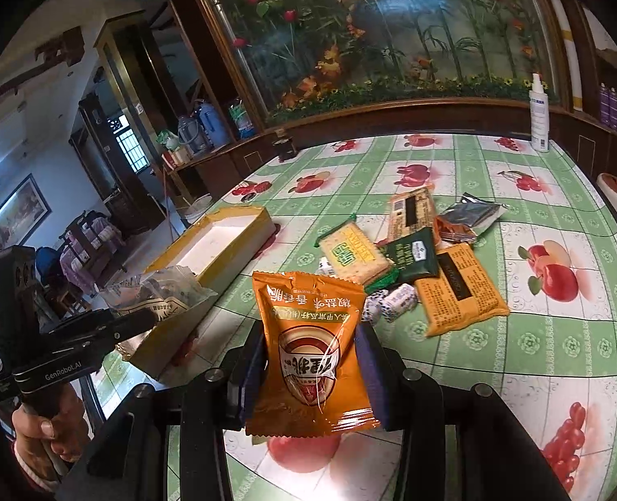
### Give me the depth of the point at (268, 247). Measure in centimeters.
The camera is 36.9 centimeters from the point at (268, 247).

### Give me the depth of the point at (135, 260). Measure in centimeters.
The camera is 274.0 centimeters from the point at (135, 260).

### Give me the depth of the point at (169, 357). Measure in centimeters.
The camera is 25.2 centimeters from the point at (169, 357).

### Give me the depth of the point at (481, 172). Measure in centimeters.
The camera is 33.7 centimeters from the point at (481, 172).

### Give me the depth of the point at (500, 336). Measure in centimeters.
The camera is 15.4 centimeters from the point at (500, 336).

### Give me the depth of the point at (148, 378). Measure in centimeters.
The camera is 24.1 centimeters from the point at (148, 378).

